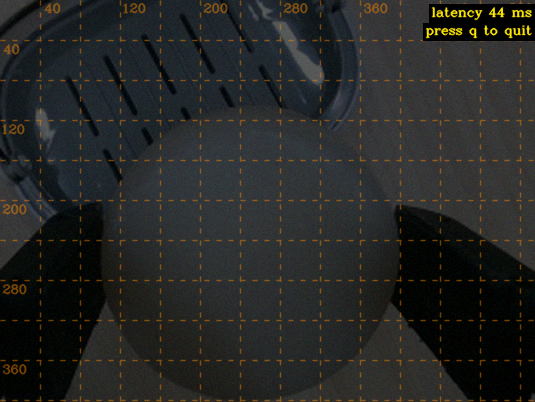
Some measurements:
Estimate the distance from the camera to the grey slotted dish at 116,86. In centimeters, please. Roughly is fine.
17
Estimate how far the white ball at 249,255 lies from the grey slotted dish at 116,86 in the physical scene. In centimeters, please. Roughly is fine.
13
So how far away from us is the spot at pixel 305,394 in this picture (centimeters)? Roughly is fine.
23
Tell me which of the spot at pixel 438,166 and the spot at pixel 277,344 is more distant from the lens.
spot at pixel 438,166
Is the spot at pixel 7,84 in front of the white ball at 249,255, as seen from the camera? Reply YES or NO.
NO
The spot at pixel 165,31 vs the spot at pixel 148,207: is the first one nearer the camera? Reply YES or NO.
NO
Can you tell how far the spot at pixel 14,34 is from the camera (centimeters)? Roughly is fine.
14
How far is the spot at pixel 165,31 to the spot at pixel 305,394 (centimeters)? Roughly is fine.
19
